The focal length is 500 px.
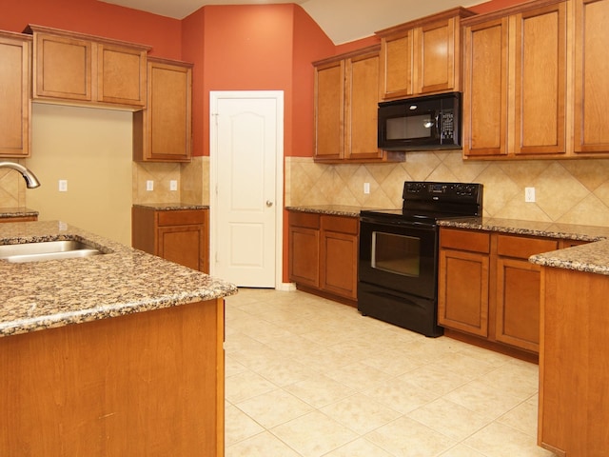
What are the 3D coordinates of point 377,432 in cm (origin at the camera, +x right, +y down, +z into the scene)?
(33, 93, 227)

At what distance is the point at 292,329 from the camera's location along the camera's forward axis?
3.80 meters

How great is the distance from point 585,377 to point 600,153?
1715 mm

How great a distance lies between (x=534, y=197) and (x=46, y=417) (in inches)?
135

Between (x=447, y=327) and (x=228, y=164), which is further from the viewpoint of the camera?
(x=228, y=164)

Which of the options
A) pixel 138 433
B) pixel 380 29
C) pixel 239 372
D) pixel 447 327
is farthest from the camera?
pixel 380 29

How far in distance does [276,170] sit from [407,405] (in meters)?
3.02

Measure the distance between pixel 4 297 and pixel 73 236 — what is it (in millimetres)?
1335

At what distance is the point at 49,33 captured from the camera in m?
4.27

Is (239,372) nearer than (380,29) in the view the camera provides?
Yes

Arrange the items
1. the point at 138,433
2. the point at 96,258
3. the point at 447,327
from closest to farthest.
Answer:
the point at 138,433 → the point at 96,258 → the point at 447,327

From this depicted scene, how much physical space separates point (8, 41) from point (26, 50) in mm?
141

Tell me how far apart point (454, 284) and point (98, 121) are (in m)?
3.72

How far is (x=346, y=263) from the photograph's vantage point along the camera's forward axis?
4.42m

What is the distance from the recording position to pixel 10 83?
4.16 meters

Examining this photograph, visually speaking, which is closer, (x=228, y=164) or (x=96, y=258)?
(x=96, y=258)

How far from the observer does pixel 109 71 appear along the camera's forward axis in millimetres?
4613

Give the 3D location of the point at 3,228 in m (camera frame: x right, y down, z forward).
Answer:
(-1.66, 0.00, 2.74)

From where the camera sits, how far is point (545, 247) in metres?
2.97

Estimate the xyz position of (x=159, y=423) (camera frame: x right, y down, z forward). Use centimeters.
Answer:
(-37, 50, 128)

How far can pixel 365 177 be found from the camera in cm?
495

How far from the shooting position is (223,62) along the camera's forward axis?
4.99m

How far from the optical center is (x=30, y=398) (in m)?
1.10
